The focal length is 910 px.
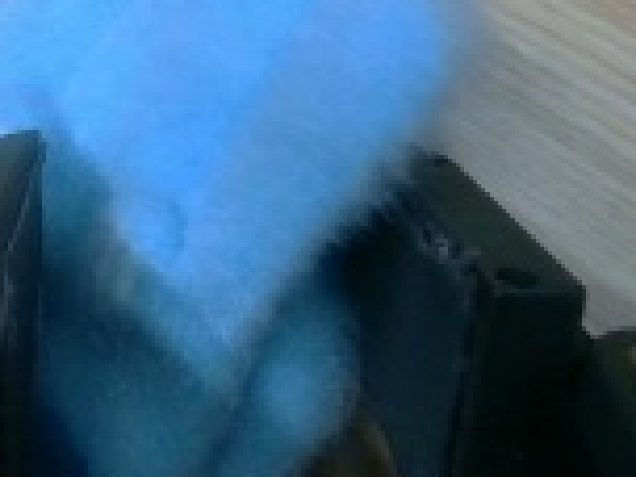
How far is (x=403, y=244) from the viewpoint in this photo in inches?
3.31

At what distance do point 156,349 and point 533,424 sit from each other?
3.2 centimetres

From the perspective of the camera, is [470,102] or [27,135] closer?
[27,135]

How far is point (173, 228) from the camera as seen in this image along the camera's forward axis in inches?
3.36

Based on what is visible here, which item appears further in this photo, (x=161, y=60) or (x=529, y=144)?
(x=529, y=144)

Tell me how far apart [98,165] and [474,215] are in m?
0.036

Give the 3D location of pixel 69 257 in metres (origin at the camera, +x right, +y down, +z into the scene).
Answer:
(-0.025, 0.002, 0.088)

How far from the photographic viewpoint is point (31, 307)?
8.3 centimetres

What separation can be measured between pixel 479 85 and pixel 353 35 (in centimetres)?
3.7

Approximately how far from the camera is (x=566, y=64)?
12.4cm

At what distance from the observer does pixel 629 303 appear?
11.3 cm

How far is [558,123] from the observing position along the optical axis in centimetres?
12.2

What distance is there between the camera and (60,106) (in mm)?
95

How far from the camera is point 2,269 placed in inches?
2.75

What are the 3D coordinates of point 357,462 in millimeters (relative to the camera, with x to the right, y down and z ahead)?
(4, 24, 103)

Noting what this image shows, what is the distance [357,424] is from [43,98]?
4.8 cm

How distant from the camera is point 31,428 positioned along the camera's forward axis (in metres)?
0.081

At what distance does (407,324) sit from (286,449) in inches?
0.66

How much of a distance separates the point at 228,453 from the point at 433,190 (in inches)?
1.20

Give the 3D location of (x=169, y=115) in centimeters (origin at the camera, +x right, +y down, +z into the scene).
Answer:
(-1.5, -1.2, 9.0)

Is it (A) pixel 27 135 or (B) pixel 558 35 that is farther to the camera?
(B) pixel 558 35
